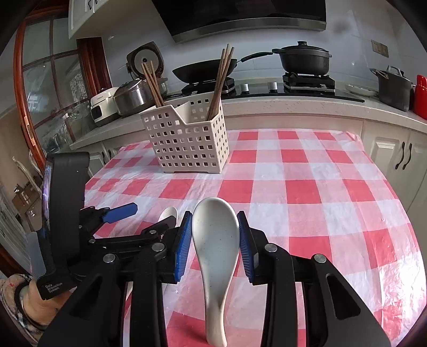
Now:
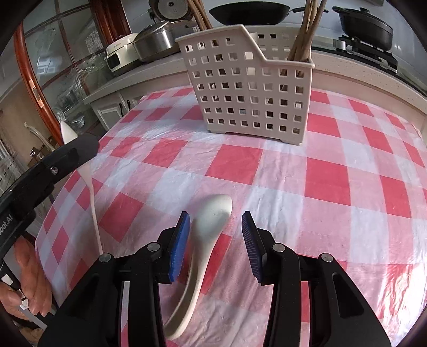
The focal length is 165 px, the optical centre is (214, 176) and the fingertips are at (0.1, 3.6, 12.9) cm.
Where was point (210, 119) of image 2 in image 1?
[163, 164]
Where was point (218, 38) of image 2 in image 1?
[161, 113]
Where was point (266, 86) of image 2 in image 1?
[189, 139]
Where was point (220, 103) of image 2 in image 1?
[167, 153]
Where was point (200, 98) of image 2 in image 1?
[156, 151]
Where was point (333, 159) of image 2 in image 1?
[244, 177]
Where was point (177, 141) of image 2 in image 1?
[144, 180]
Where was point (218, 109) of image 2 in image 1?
[167, 157]
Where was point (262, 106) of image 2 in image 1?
[190, 152]
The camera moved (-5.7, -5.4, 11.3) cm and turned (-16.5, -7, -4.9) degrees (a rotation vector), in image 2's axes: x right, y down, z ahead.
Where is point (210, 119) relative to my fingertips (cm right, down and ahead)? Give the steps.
In image 1: (163, 164)
Lens distortion: too large to triangulate
Depth by eye ≈ 22.6 cm
Right of the camera ≈ -0.6 cm
Down from the camera ≈ -8.1 cm
Offset = (right, down, depth) - fingertips = (-0.6, -8.1, 22.6) - (0.1, 3.6, 12.9) = (-0.7, -11.7, 9.7) cm
Between the fingers? no
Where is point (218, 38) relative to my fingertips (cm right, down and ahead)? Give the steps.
In image 1: (161, 113)
Lens distortion: too large to triangulate
Depth by eye ≈ 12.5 cm
Right of the camera ≈ 0.4 cm
Down from the camera ≈ -14.1 cm
Offset = (right, down, depth) - fingertips = (0.4, -14.1, 12.5) - (0.1, 3.6, 12.9) = (0.3, -17.7, -0.4) cm
Between the fingers? no
